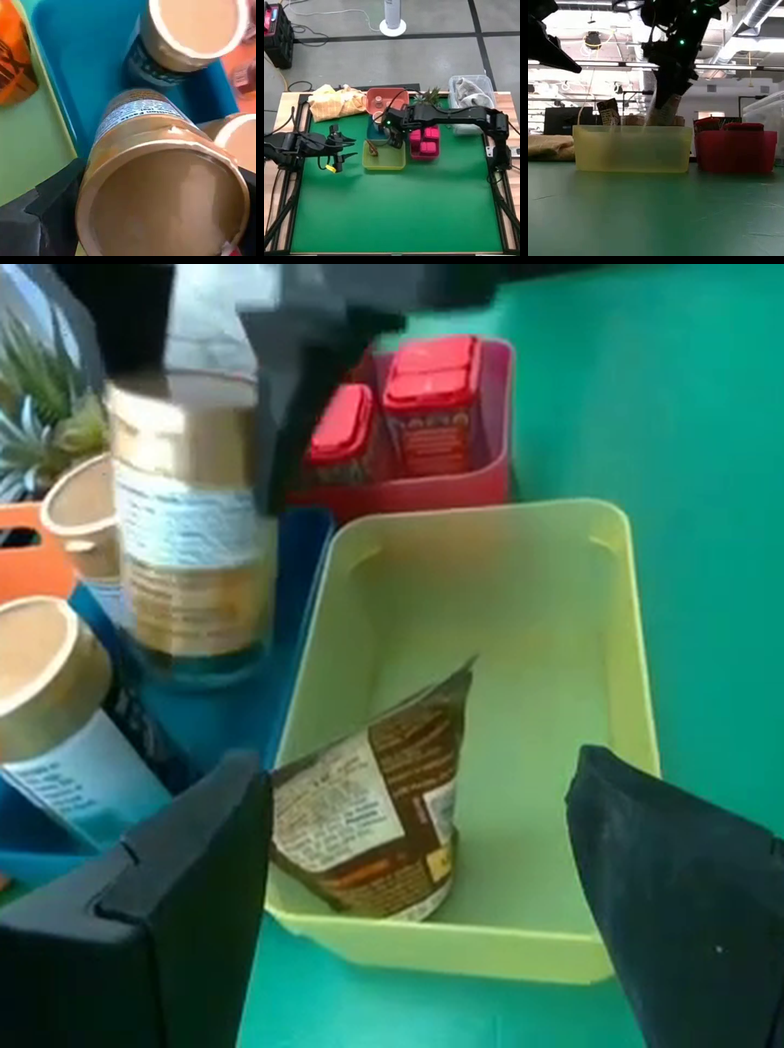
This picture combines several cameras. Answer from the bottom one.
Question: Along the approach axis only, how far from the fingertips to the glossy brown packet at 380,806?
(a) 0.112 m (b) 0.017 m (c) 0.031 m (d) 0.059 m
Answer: (a) 0.112 m

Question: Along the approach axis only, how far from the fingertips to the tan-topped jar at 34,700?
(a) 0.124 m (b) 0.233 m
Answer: (a) 0.124 m

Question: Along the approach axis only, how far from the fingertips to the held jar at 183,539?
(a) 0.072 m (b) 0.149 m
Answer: (b) 0.149 m

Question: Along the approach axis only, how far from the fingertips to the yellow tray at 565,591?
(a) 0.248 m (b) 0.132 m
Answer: (a) 0.248 m

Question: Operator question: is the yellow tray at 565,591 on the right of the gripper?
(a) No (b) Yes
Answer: (b) Yes

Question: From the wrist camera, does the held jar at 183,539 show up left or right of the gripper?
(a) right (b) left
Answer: (b) left

